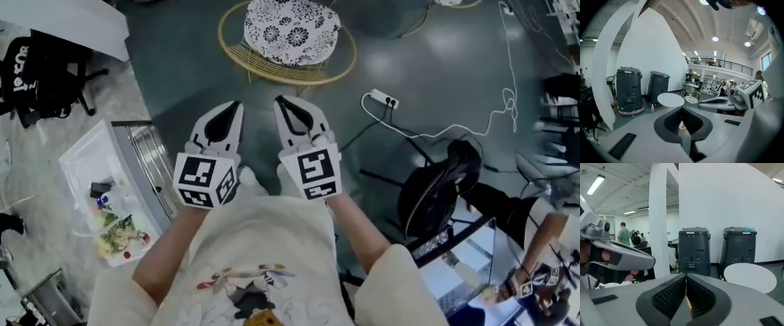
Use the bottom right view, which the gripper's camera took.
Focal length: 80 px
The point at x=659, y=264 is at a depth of 1.37 metres.
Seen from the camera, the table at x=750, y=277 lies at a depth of 0.51 metres.
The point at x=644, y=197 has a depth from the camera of 3.09 metres.
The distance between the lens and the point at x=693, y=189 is 1.79 metres.
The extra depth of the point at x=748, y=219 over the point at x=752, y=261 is 0.47 metres.
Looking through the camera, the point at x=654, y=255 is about 1.36 metres away.
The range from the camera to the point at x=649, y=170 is 1.44 metres.
